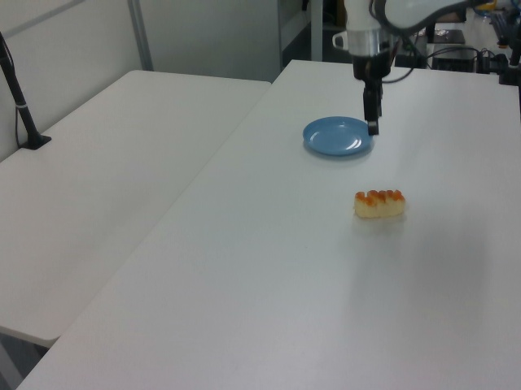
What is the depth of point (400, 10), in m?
0.818
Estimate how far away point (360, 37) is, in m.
0.955
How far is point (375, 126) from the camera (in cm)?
103.3
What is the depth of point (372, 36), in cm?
94.8
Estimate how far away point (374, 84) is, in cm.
100.5
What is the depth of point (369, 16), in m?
0.931
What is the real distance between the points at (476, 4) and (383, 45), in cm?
19.6
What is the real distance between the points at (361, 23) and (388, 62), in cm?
10.7
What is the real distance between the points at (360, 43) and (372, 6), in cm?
7.2
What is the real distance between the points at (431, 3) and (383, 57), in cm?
18.3
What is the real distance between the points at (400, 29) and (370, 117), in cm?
20.6
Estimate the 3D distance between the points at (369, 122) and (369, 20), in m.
0.203
